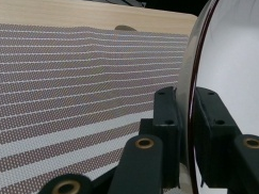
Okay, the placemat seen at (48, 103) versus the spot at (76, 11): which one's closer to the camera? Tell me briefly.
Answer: The placemat seen at (48, 103) sits closer.
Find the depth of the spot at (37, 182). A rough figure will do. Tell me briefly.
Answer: Depth: 8in.
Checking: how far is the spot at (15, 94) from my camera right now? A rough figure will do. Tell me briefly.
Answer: 9in.
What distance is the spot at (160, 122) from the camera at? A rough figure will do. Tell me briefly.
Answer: 3in, roughly.
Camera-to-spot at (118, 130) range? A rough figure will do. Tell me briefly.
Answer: Its depth is about 10in.
